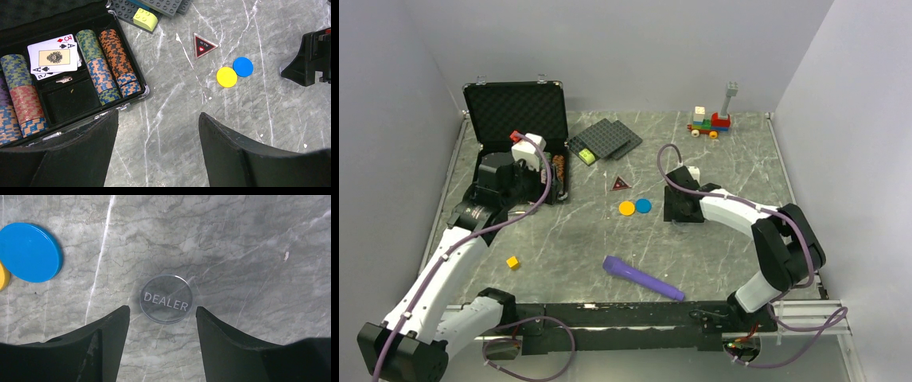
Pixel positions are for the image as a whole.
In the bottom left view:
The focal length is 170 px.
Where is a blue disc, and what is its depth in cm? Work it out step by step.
Position in the image: (29, 252)
Opposite edges: (31, 223), (31, 281)
Span in the image = 281 - 223 = 58 px
Real span ≈ 5.0 cm
Depth = focal length × real span / span in the image = 170 × 5.0 / 58 = 14.7 cm
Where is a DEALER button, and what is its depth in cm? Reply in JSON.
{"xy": [166, 298], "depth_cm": 16.2}
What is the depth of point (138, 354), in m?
0.186
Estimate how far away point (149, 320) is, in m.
0.171
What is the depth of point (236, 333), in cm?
8.5
